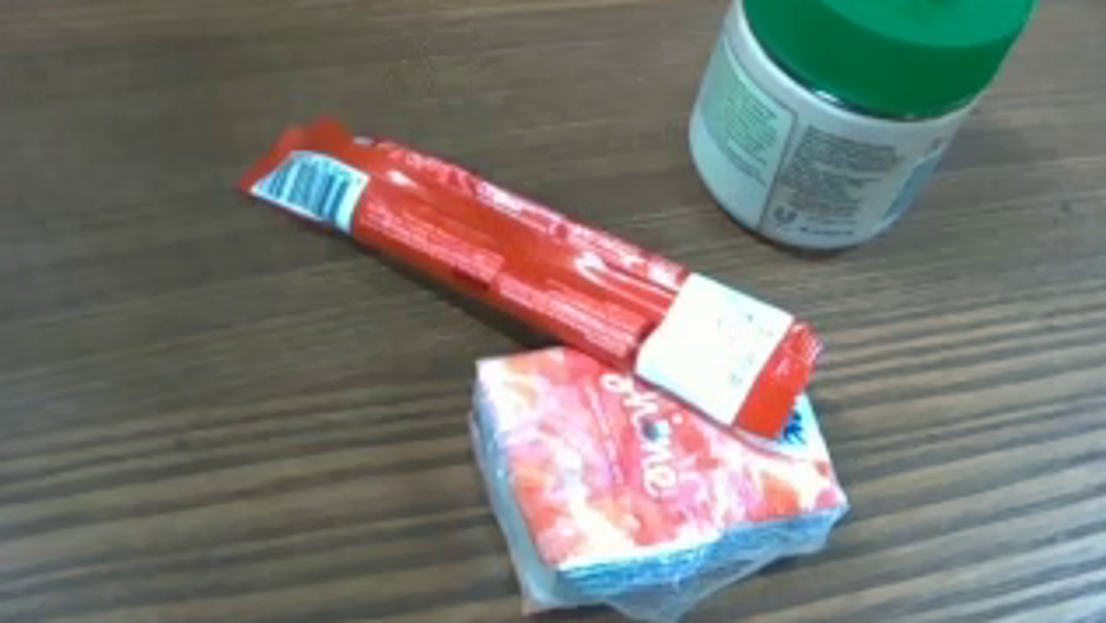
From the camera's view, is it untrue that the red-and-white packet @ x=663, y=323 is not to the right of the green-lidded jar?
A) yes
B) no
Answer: B
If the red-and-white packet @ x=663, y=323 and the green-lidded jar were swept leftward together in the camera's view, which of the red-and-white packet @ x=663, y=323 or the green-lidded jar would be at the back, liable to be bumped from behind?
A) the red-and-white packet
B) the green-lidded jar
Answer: B
